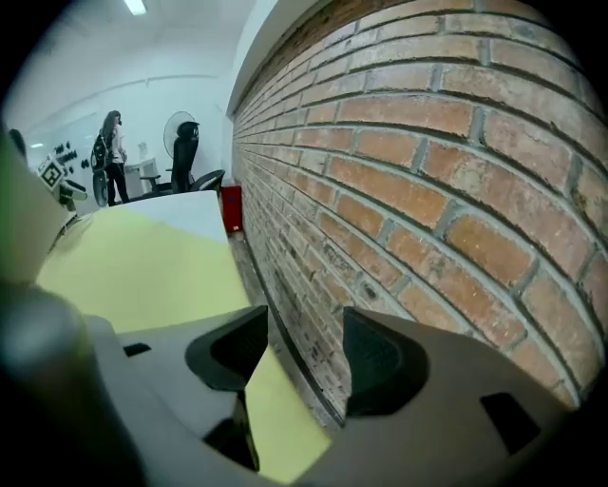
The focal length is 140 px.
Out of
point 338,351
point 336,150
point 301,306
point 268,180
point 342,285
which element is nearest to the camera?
point 336,150

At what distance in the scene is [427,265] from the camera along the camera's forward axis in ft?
0.522

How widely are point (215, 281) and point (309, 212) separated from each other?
0.279m

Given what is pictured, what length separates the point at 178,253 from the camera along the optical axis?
0.724 ft

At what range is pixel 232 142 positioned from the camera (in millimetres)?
2132

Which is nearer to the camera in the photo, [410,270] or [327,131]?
[410,270]

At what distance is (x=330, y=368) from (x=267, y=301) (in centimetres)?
72.3

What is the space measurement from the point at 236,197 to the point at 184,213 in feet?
3.882

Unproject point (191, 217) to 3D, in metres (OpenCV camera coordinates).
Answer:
(-0.303, -0.059, 0.326)

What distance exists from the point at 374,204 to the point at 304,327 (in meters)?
0.541

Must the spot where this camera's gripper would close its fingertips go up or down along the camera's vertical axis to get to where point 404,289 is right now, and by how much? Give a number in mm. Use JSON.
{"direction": "down", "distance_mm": 25}

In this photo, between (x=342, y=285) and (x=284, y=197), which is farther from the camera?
(x=284, y=197)

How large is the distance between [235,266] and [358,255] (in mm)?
224

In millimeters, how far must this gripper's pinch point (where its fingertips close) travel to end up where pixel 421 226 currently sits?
186

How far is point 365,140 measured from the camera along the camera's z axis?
0.680 ft

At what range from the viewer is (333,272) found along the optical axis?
33.3cm

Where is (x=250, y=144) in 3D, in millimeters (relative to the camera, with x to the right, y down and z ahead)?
(-391, -688, 895)

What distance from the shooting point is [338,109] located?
0.235 metres

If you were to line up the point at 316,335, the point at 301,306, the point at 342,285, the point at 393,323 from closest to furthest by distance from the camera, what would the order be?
1. the point at 393,323
2. the point at 342,285
3. the point at 316,335
4. the point at 301,306

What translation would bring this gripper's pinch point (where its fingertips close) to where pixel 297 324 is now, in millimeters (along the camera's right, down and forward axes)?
(-23, 331, 485)

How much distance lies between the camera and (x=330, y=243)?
331 mm

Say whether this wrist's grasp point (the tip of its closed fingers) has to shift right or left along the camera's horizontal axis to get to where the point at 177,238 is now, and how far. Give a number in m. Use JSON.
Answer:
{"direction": "left", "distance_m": 0.269}

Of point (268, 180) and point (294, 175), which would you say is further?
point (268, 180)

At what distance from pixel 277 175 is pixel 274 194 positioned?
0.284 feet

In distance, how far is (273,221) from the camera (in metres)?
0.649

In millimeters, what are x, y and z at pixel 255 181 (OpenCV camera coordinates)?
(-314, -370, 854)

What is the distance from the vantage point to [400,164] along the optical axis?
169mm
